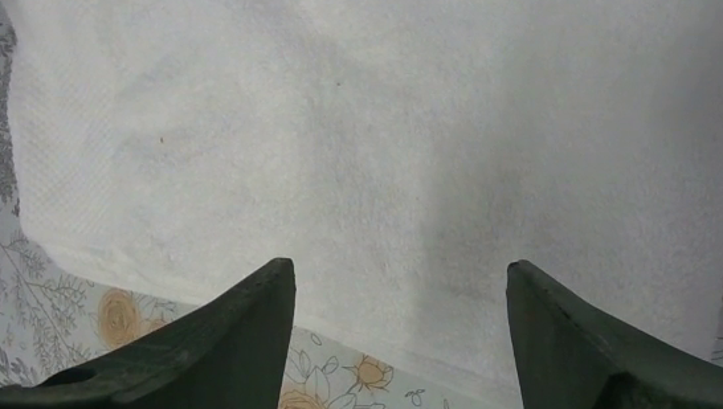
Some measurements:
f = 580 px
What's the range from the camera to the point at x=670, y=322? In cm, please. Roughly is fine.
Approximately 17 cm.
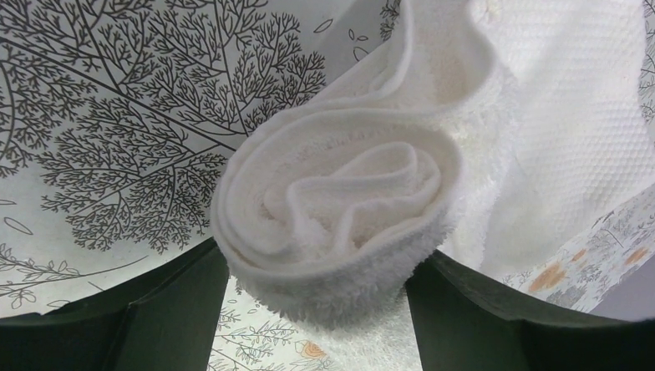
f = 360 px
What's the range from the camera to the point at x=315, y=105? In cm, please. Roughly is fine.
Approximately 12 cm.
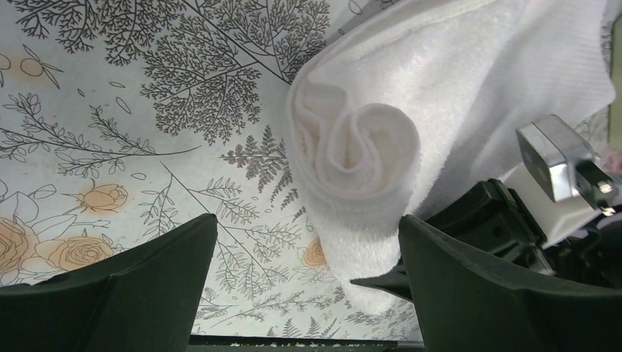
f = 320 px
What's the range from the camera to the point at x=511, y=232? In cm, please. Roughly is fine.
Approximately 20 cm.
